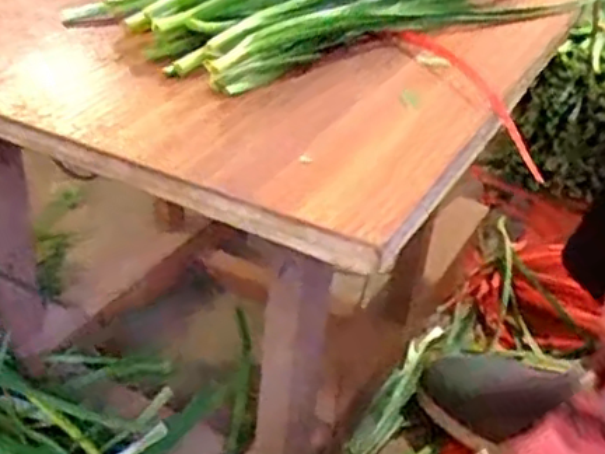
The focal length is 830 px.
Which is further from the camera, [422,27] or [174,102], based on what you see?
[422,27]

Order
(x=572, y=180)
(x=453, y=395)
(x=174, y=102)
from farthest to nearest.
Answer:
1. (x=572, y=180)
2. (x=453, y=395)
3. (x=174, y=102)

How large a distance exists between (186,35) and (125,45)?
0.143ft

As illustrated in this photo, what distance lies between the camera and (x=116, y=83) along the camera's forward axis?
0.454 m

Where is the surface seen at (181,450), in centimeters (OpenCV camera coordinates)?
(-8.6, 15.9, 59.5)

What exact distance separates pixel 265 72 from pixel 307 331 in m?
0.148

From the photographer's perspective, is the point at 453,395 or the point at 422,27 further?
the point at 453,395

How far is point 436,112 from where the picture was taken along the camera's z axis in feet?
1.484

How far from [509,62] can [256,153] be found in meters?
0.208

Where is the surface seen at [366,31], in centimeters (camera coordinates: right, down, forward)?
(3.9, -12.1, 51.0)

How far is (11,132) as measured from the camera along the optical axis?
0.411 metres

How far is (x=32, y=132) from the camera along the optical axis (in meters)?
0.402

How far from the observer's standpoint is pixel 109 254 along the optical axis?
29.30 inches

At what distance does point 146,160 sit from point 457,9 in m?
0.282

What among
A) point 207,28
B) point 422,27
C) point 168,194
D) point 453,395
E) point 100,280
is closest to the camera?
point 168,194

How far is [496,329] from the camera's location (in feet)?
2.466

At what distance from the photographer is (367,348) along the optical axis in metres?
0.676

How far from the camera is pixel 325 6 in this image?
51.5 cm

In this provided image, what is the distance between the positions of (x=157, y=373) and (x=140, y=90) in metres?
0.281

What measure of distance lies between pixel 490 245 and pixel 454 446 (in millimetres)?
275

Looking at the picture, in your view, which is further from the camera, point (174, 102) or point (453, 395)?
point (453, 395)

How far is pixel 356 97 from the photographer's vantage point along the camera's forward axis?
0.450 meters

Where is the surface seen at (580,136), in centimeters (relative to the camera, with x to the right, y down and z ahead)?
(30.1, -9.8, 90.2)
